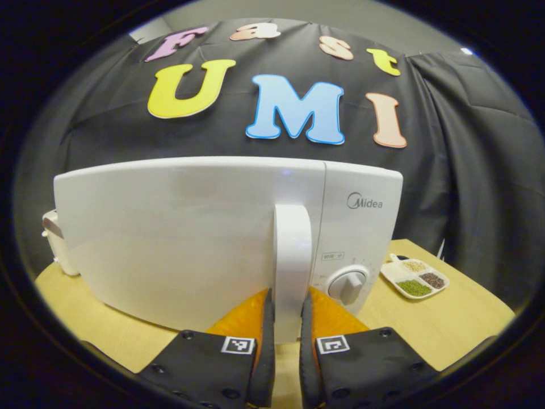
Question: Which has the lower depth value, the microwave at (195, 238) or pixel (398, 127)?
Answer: The microwave at (195, 238)

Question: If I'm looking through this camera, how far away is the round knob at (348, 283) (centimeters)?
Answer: 13.9cm

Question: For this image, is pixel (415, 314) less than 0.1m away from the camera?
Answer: No

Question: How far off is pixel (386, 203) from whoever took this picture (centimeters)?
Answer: 13.1cm

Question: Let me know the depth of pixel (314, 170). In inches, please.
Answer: 4.8in

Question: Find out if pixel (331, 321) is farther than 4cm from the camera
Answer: Yes

